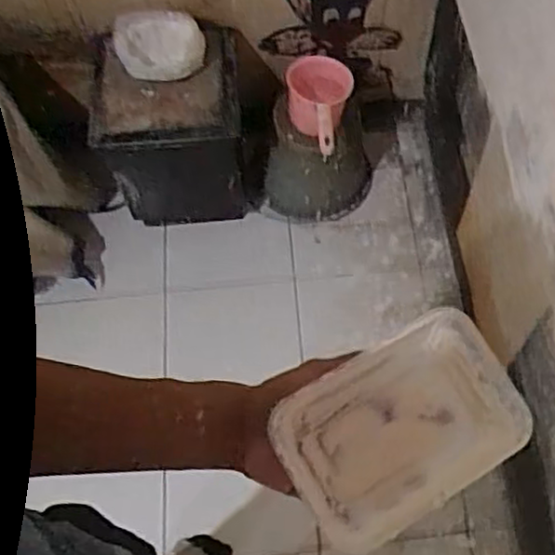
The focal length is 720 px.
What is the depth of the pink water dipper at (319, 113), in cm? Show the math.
Edges: (324, 56), (324, 158)
Physical span: about 21.3 cm
Span in the image = 158 - 56 = 102 px
Depth = focal length * physical span / span in the image = 720 * 21.3 / 102 = 150.4 cm
